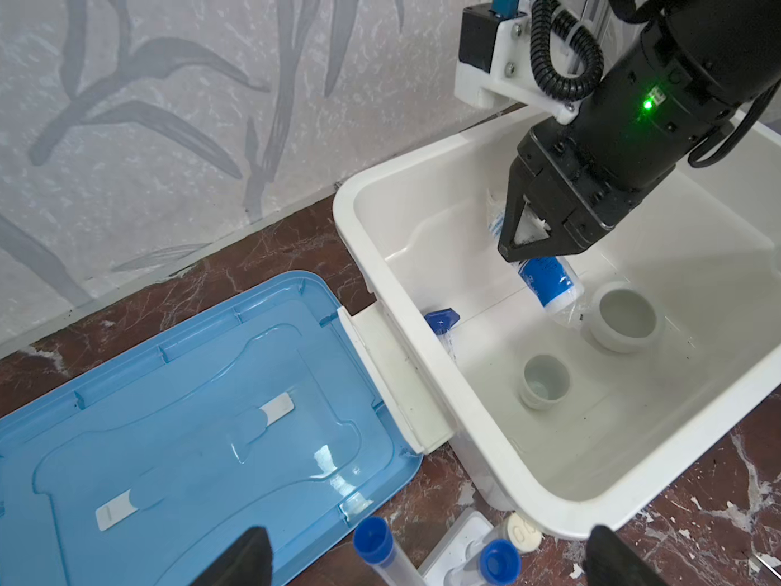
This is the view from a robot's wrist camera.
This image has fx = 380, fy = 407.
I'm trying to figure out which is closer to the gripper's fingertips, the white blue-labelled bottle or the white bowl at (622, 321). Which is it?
white blue-labelled bottle
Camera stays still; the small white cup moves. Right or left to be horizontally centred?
left
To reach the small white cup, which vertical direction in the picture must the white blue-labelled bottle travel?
down
